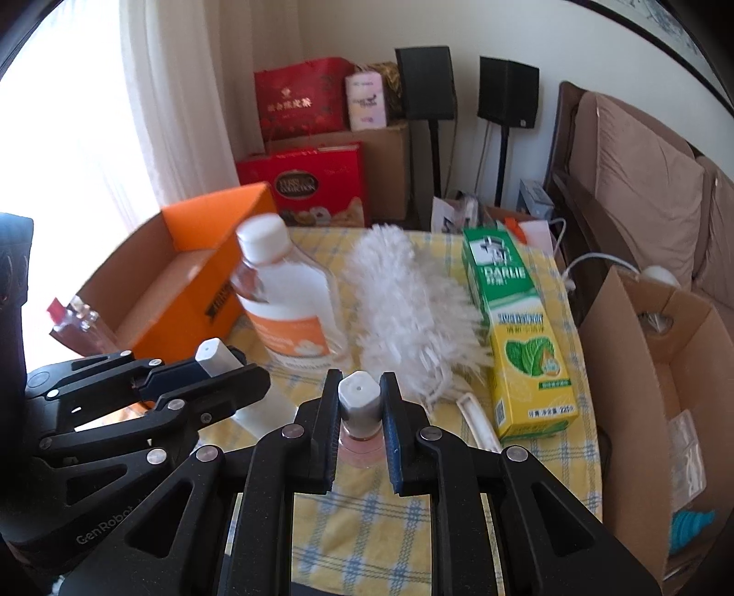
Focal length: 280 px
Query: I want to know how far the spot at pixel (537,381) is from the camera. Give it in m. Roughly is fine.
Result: 0.16 meters.
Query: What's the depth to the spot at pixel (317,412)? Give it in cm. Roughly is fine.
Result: 9 centimeters.
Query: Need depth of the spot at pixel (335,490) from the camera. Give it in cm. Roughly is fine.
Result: 16 centimeters.
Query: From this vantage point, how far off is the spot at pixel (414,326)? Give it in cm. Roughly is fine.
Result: 19 centimeters.
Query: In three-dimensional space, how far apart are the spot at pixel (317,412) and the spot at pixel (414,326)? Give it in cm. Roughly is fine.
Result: 11 centimeters.
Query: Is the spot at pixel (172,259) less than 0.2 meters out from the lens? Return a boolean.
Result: False
